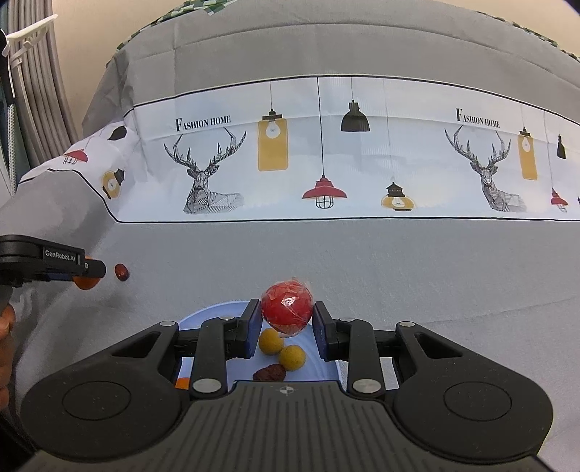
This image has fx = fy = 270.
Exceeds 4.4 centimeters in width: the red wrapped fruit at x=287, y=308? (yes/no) No
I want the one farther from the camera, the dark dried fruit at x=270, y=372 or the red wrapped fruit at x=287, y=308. The dark dried fruit
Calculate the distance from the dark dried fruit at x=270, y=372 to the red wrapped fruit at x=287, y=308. 0.139 meters
